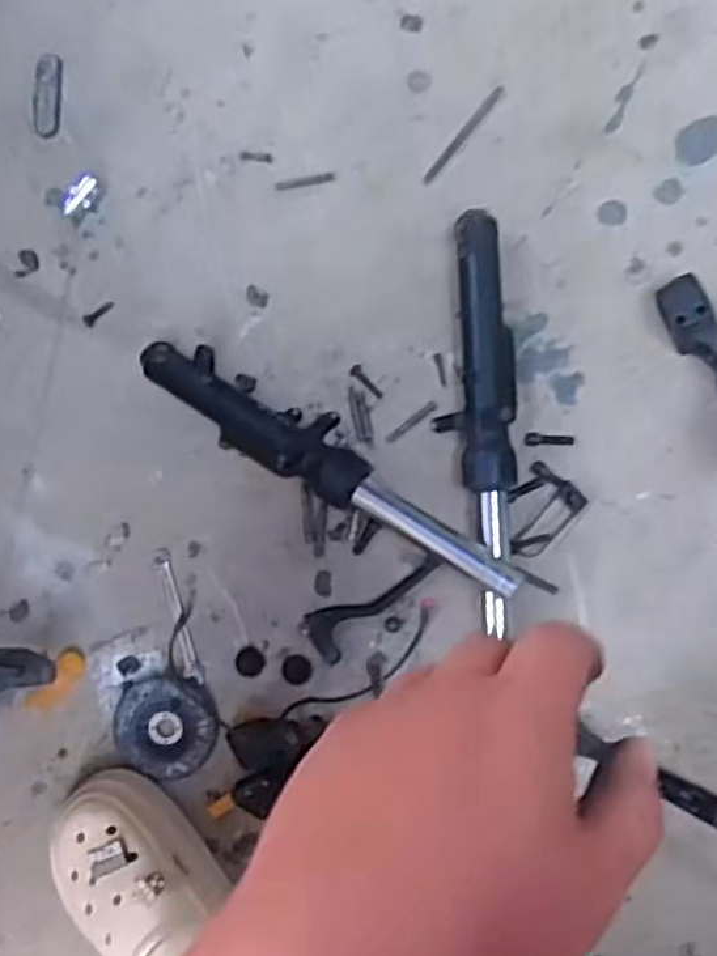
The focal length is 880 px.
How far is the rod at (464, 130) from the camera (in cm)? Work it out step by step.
Endpoints: (503, 86), (424, 184)
Physical size ≈ 10.3 cm
Size in the image = sqrt((503 - 424)^2 + (184 - 86)^2) = 126 px
Distance = focal length * physical size / size in the image = 880 * 10.3 / 126 = 71.9 cm
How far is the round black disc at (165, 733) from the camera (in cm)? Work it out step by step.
Endpoints: (167, 670), (166, 782)
Physical size ≈ 9.5 cm
Size in the image = sqrt((167 - 166)^2 + (782 - 670)^2) = 112 px
Distance = focal length * physical size / size in the image = 880 * 9.5 / 112 = 74.6 cm
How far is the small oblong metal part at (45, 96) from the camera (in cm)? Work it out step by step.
Endpoints: (51, 53), (44, 139)
Physical size ≈ 7.5 cm
Size in the image = sqrt((51 - 44)^2 + (139 - 53)^2) = 86 px
Distance = focal length * physical size / size in the image = 880 * 7.5 / 86 = 76.7 cm
